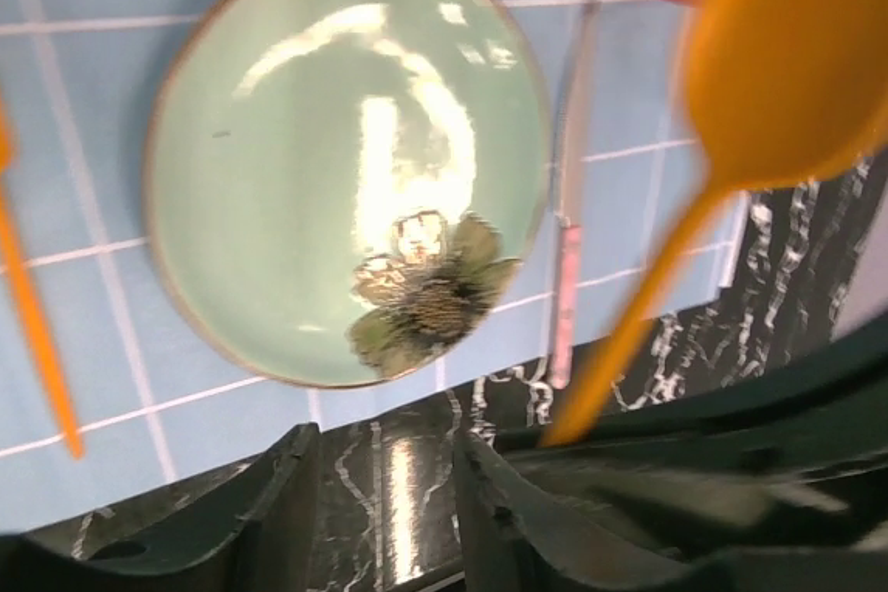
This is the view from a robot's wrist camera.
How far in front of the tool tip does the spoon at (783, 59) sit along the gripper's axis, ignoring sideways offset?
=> About 3.5 cm.
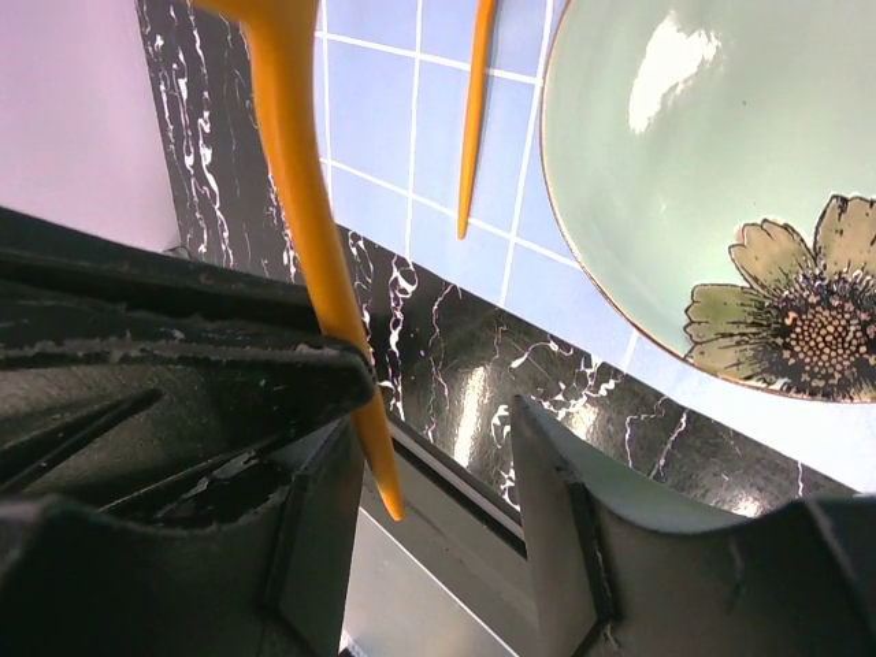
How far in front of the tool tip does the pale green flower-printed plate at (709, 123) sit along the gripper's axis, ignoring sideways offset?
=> About 11.4 cm.
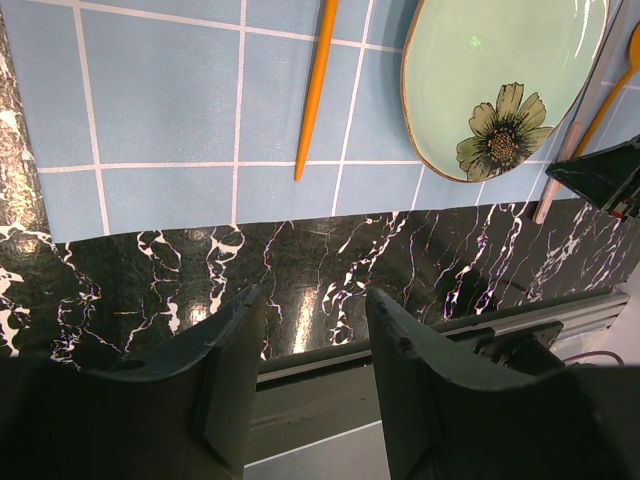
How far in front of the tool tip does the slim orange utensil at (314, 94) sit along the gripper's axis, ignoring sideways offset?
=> About 15.9 cm.
